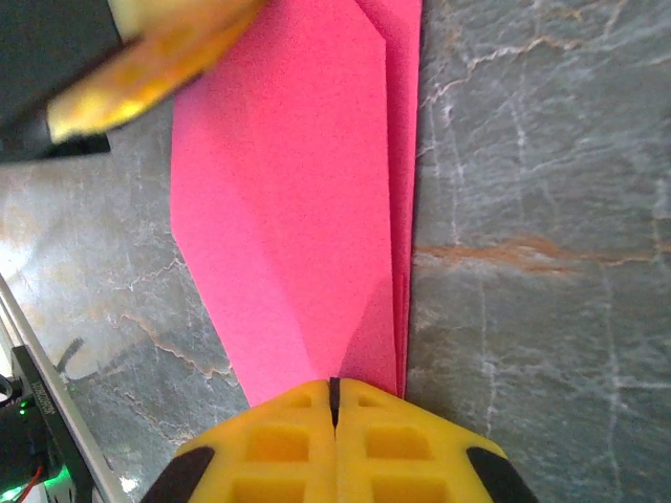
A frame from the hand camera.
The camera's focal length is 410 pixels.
Query: Pixel (234, 40) — depth (millimetres)?
Result: It's 102 millimetres away.
Query: Pixel (515, 440) — depth (millimetres)?
Result: It's 69 millimetres away.
Query: Pixel (352, 447) — depth (millimetres)?
Result: It's 64 millimetres away.
Query: Pixel (295, 124) — depth (millimetres)?
Result: It's 93 millimetres away.
Query: Pixel (100, 406) — depth (millimetres)?
Result: It's 237 millimetres away.
Query: Pixel (391, 436) — depth (millimetres)?
Result: It's 72 millimetres away.
Query: What's the straight distance from pixel (534, 55) over to pixel (295, 124) (millimetres)?
Result: I get 51 millimetres.
Query: Depth to pixel (534, 55), please. Use millimetres.
Result: Its depth is about 61 millimetres.
